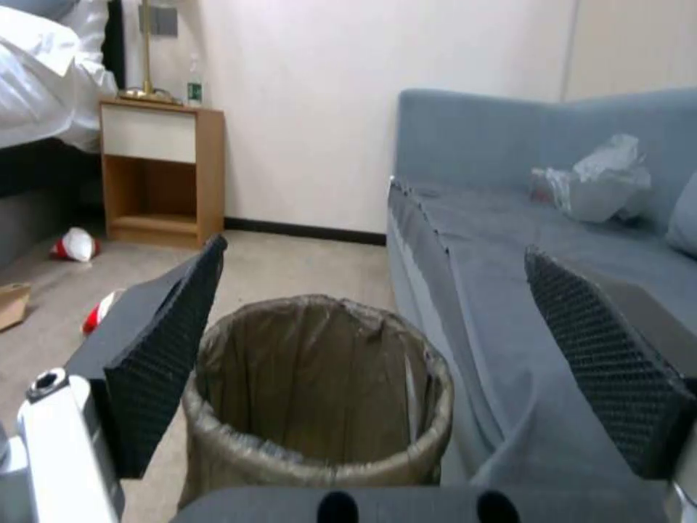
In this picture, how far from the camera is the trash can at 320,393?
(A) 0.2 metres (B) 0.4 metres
(B)

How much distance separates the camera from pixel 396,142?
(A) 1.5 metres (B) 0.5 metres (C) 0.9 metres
(A)

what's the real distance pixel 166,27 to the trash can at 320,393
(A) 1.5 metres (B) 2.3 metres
(A)

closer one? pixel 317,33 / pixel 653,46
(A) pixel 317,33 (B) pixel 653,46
(B)

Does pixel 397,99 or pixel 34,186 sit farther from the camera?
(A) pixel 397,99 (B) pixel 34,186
(A)

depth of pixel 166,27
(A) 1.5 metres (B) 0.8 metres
(A)

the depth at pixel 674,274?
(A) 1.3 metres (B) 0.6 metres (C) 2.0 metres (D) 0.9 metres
(B)

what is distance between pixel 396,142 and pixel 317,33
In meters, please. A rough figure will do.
0.5 metres

